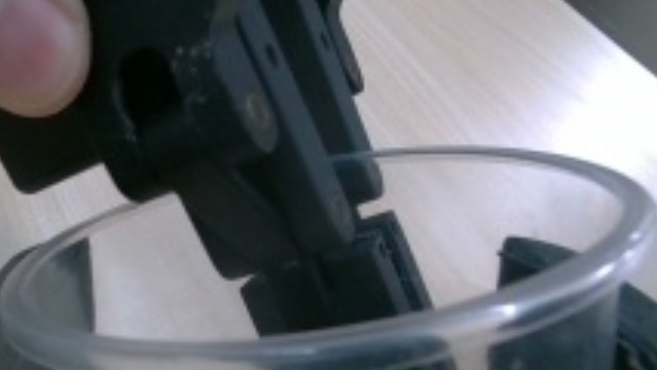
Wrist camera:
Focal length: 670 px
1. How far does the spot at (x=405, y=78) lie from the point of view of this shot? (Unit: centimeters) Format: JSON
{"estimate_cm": 38.5}
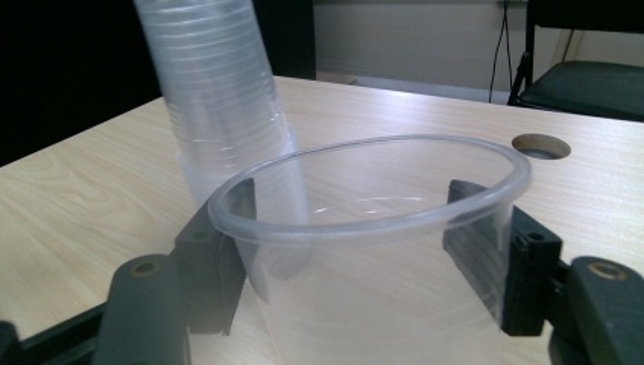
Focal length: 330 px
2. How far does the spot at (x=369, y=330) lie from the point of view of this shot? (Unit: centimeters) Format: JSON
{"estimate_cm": 6.8}
